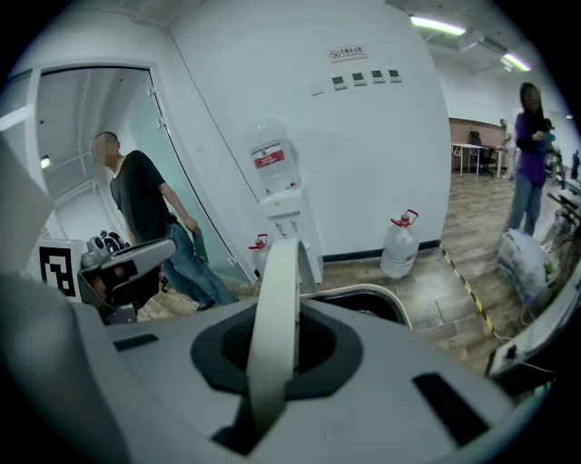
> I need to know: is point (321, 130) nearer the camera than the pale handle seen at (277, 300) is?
no
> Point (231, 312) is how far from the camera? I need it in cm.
The distance from the camera to point (231, 312) is 7 cm.
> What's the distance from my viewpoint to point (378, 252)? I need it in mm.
Measured from the camera, point (378, 252) is 1118 mm away.
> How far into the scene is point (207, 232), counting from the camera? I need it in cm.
The range from the camera to point (207, 232) is 108 cm.
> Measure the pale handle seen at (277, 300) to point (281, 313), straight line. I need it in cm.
Between the pale handle seen at (277, 300) and point (281, 313), the distance is 1 cm.
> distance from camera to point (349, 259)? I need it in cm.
Point (349, 259) sits 123 cm from the camera.
